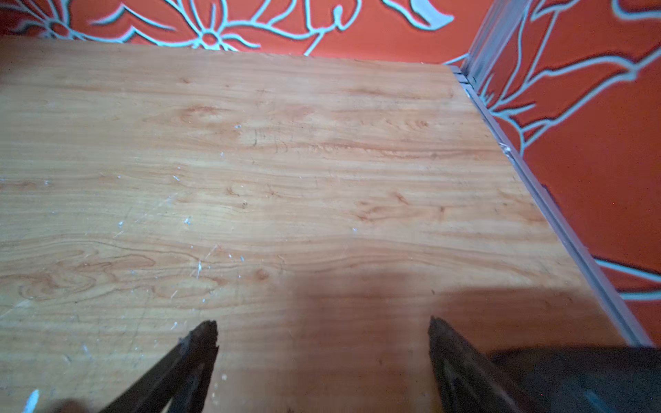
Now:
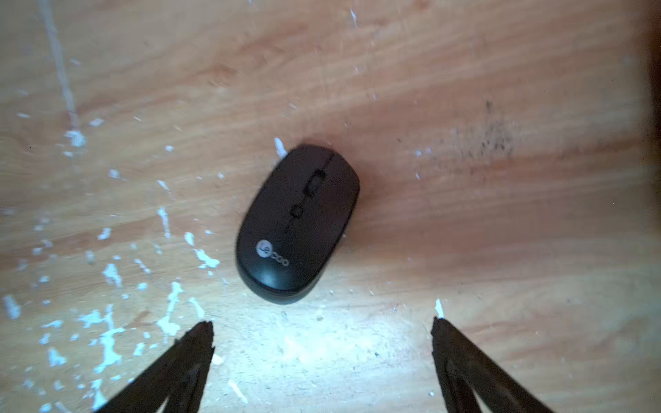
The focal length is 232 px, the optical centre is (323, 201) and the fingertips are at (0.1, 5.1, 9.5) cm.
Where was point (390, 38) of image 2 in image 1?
[221, 301]
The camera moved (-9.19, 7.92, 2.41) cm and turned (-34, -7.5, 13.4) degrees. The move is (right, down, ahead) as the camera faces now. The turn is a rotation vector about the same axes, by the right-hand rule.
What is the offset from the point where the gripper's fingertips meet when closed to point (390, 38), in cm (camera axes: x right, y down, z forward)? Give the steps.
Same point in image 1: (221, 301)
Lens distortion: small, but non-square pixels can throw off triangulation
Depth by eye: about 16.3 cm
Right of the camera: about 4.7 cm
Down from the camera: about -10.8 cm
From the fingertips = (right, down, depth) - fingertips = (4.7, -10.8, 16.3) - (0.1, 5.1, 9.5) = (4.6, -15.9, 6.8) cm
Between the fingers? no
